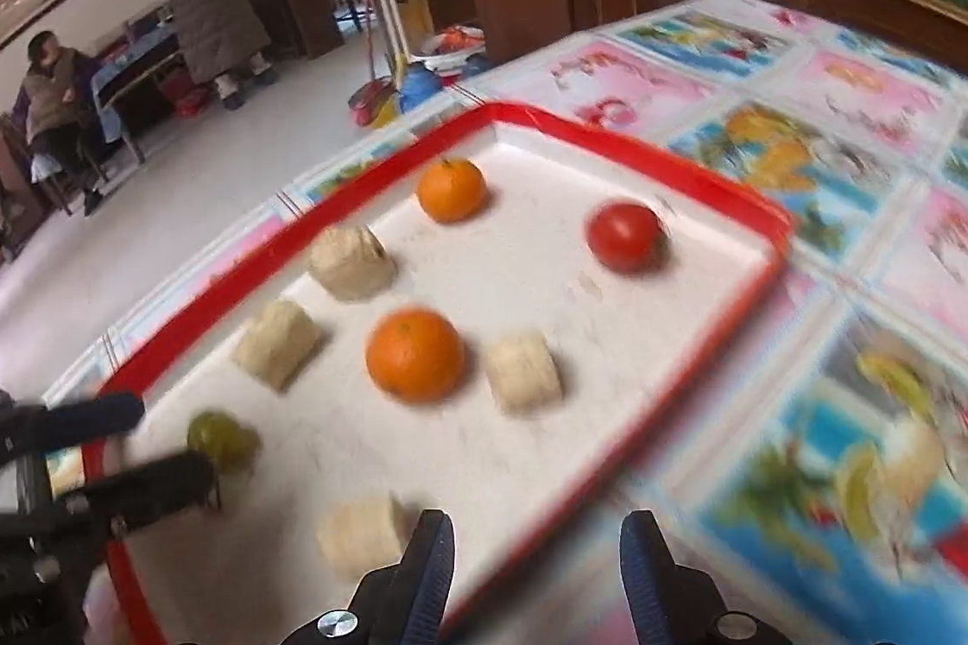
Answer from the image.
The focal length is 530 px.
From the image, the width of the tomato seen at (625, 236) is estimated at 3.2 cm.
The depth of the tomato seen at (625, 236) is 20.7 cm.
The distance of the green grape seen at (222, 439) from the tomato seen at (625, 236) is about 18.1 cm.
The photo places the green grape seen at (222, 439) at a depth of 18.3 cm.
